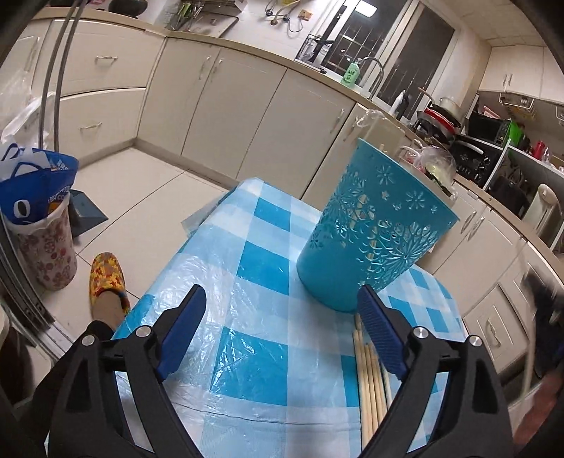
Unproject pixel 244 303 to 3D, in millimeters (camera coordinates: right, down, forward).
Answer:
(-32, 67, 185)

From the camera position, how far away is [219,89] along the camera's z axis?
94.7 centimetres

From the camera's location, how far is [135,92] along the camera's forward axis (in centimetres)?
85.2

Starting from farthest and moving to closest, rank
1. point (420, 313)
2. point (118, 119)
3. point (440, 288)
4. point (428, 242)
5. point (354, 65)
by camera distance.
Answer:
point (354, 65) > point (118, 119) > point (440, 288) > point (420, 313) > point (428, 242)

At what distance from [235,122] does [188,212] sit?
1.753 ft

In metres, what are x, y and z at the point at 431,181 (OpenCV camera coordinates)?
(0.700, -0.219, 0.809)

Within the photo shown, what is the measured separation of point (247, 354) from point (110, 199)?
97.0cm

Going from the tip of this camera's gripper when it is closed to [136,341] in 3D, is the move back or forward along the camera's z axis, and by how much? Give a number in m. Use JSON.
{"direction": "back", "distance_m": 0.069}

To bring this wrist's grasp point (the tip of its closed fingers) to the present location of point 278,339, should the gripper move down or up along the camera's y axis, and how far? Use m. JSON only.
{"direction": "down", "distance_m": 0.061}

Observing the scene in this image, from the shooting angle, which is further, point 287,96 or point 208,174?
point 208,174

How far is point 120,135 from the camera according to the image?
0.95 meters

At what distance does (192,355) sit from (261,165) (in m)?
1.11

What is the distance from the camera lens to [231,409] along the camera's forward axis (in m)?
0.10

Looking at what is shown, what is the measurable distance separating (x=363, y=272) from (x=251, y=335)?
0.389 feet

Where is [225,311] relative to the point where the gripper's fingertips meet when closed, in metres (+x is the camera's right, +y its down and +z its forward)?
(-0.046, 0.035, 0.039)

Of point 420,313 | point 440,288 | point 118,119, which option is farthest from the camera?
point 118,119

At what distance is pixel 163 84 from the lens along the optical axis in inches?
36.48

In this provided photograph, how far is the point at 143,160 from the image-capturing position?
108.0cm

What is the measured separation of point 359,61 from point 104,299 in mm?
2020

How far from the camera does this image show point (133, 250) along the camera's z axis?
0.64 meters

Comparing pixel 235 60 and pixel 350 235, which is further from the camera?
pixel 235 60

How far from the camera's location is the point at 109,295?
39.1 centimetres

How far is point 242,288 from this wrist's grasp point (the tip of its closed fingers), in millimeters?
80

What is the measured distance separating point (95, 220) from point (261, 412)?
876 mm

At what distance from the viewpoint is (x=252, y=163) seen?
114.5cm

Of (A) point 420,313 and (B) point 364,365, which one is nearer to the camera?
(B) point 364,365

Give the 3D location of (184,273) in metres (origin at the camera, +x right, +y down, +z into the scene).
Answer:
(-0.086, 0.040, 0.178)
